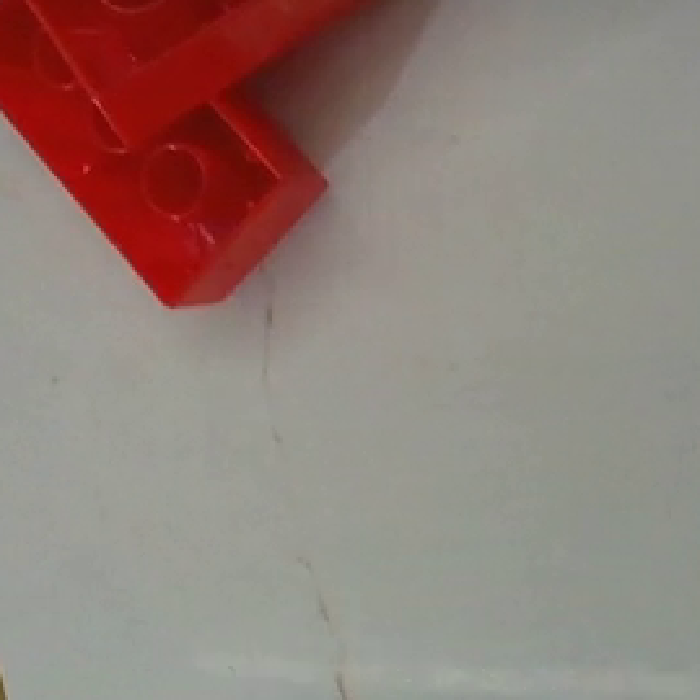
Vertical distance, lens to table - 17.3 cm
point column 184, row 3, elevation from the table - 3.3 cm
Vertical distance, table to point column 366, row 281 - 0.0 cm
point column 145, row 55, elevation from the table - 4.0 cm
